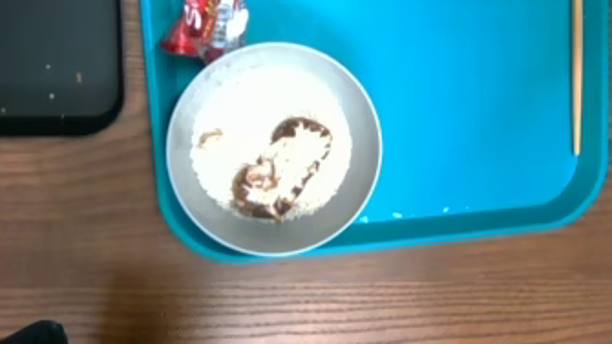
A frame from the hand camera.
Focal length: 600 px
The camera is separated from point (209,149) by 14.0 in.
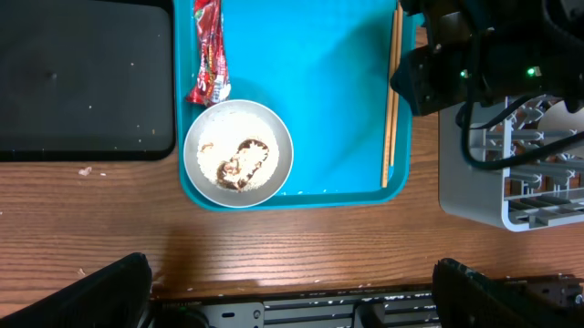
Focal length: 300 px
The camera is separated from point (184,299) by 14.5 in.
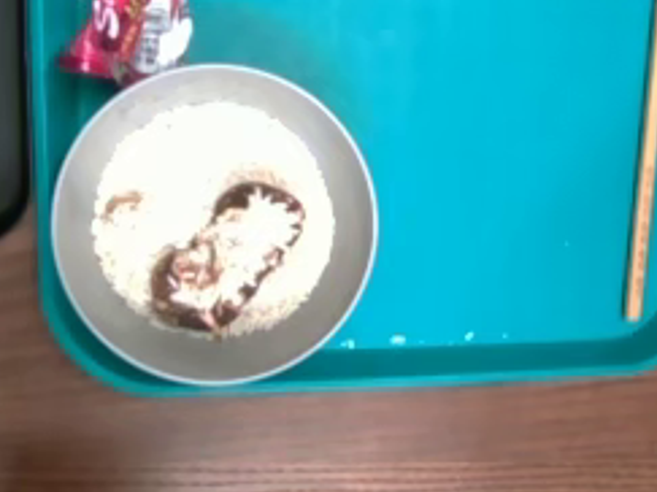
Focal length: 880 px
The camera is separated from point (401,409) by 15.6 in.
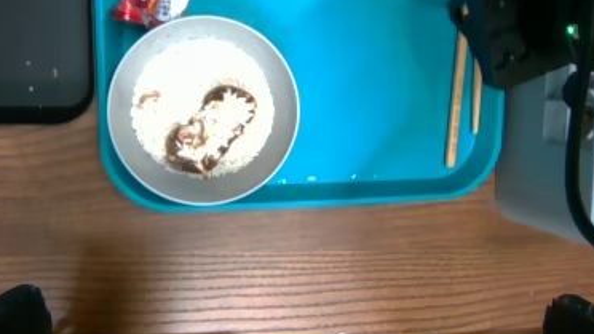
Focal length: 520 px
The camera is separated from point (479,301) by 17.6 in.
